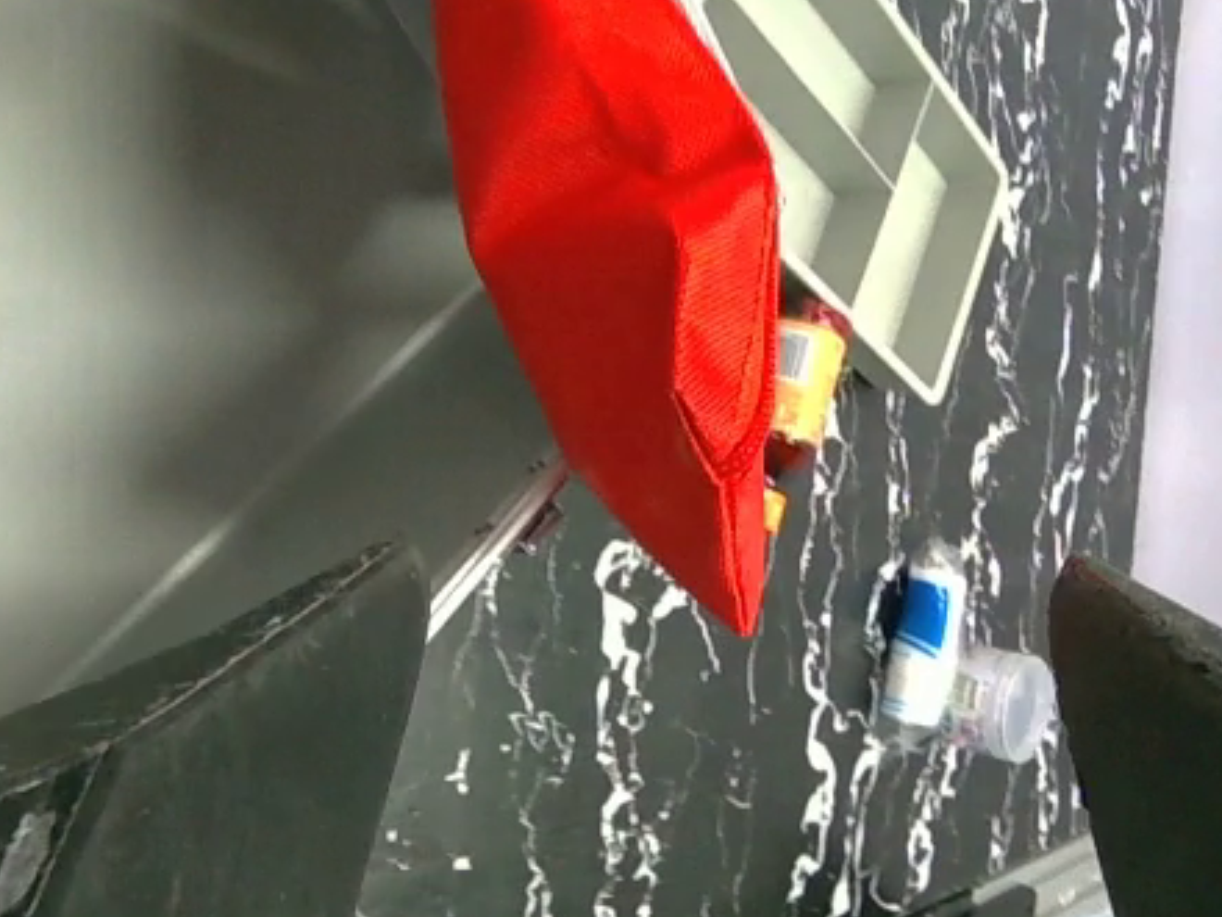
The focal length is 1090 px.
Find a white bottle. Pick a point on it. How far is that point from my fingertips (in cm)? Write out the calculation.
Where the fingertips would meet: pixel (730, 572), depth ≈ 14.9 cm
White bottle: pixel (934, 612), depth ≈ 57.7 cm
Ahead = object depth - fingertip depth = 57.7 - 14.9 = 42.8 cm
Right of the fingertips ≈ 10.3 cm
Down from the fingertips ≈ 7.6 cm
Total distance = √(ahead² + right² + down²) = √(42.8² + 10.3² + 7.6²) = 44.7 cm
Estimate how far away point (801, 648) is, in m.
0.533
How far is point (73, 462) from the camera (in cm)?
29.0
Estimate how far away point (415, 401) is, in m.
0.347
